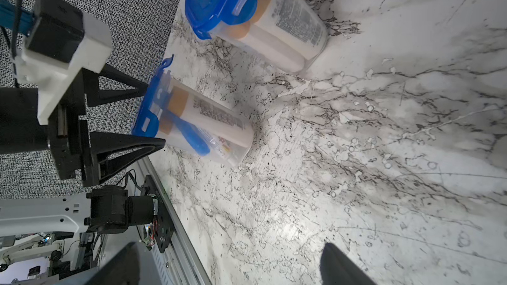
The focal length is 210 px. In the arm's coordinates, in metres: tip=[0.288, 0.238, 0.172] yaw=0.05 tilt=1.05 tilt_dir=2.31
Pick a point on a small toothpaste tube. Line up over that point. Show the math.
Small toothpaste tube: at (226, 151)
Where the gripper would land: (361, 228)
Offset right in the picture ≈ -0.148 m
Offset up in the picture ≈ 0.085 m
Picture right, in the arm's axes = (cos(yaw), sin(yaw)) = (cos(0.05), sin(0.05)) = (0.999, 0.050)
Picture up, in the arm's axes = (-sin(yaw), cos(yaw)) = (-0.050, 0.999)
Move = offset right * picture right + offset up * picture up = -0.148 * (0.999, 0.050) + 0.085 * (-0.050, 0.999) = (-0.152, 0.078) m
Goal = tip + move = (0.288, 0.238) + (-0.152, 0.078) = (0.136, 0.316) m
Length of the move = sqrt((-0.152)^2 + 0.078^2) = 0.171 m
Lined up before the move (within 0.02 m)? 0.171 >= 0.02, so no
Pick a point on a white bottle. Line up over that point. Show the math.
White bottle: at (214, 113)
Where the gripper would land: (361, 228)
Offset right in the picture ≈ -0.122 m
Offset up in the picture ≈ 0.118 m
Picture right, in the arm's axes = (cos(yaw), sin(yaw)) = (cos(0.05), sin(0.05)) = (0.999, 0.050)
Picture up, in the arm's axes = (-sin(yaw), cos(yaw)) = (-0.050, 0.999)
Move = offset right * picture right + offset up * picture up = -0.122 * (0.999, 0.050) + 0.118 * (-0.050, 0.999) = (-0.128, 0.112) m
Goal = tip + move = (0.288, 0.238) + (-0.128, 0.112) = (0.160, 0.350) m
Length of the move = sqrt((-0.128)^2 + 0.112^2) = 0.170 m
Lined up before the move (within 0.02 m)? 0.170 >= 0.02, so no
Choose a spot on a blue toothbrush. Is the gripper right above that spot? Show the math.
Blue toothbrush: at (192, 138)
Where the gripper would land: (361, 228)
Offset right in the picture ≈ -0.140 m
Offset up in the picture ≈ 0.088 m
Picture right, in the arm's axes = (cos(yaw), sin(yaw)) = (cos(0.05), sin(0.05)) = (0.999, 0.050)
Picture up, in the arm's axes = (-sin(yaw), cos(yaw)) = (-0.050, 0.999)
Move = offset right * picture right + offset up * picture up = -0.140 * (0.999, 0.050) + 0.088 * (-0.050, 0.999) = (-0.144, 0.081) m
Goal = tip + move = (0.288, 0.238) + (-0.144, 0.081) = (0.144, 0.319) m
Length of the move = sqrt((-0.144)^2 + 0.081^2) = 0.165 m
Lined up (within 0.02 m)? 0.165 >= 0.02, so no
